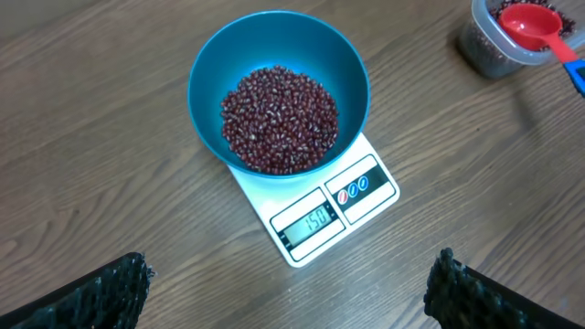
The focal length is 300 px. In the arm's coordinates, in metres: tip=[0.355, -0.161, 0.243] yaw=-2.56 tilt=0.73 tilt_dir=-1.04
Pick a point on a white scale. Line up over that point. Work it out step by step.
White scale: pixel (313, 206)
Going straight down, the gripper lands at: (282, 255)
Gap right in the picture ≈ 0.034 m
Gap up in the picture ≈ 0.052 m
Picture right, in the arm's axes = (cos(yaw), sin(yaw)) = (cos(-2.56), sin(-2.56)) = (-0.836, -0.549)
Picture up, in the arm's axes = (-sin(yaw), cos(yaw)) = (0.549, -0.836)
Move = gap right × picture right + gap up × picture up = 0.034 × (-0.836, -0.549) + 0.052 × (0.549, -0.836) = (0.000, -0.062) m
New position = tip + move = (0.355, -0.161) + (0.000, -0.062) = (0.355, -0.223) m
Length of the move = √(0.000² + (-0.062)²) = 0.062 m
Lined up to begin with (within 0.02 m)? 0.062 ≥ 0.02, so no
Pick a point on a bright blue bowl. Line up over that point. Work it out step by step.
Bright blue bowl: pixel (283, 37)
Going straight down, the gripper lands at: (282, 255)
Gap right in the picture ≈ -0.003 m
Gap up in the picture ≈ 0.223 m
Picture right, in the arm's axes = (cos(yaw), sin(yaw)) = (cos(-2.56), sin(-2.56)) = (-0.836, -0.549)
Picture up, in the arm's axes = (-sin(yaw), cos(yaw)) = (0.549, -0.836)
Move = gap right × picture right + gap up × picture up = -0.003 × (-0.836, -0.549) + 0.223 × (0.549, -0.836) = (0.125, -0.185) m
New position = tip + move = (0.355, -0.161) + (0.125, -0.185) = (0.480, -0.346) m
Length of the move = √(0.125² + (-0.185)²) = 0.223 m
Lined up to begin with (within 0.02 m)? 0.223 ≥ 0.02, so no
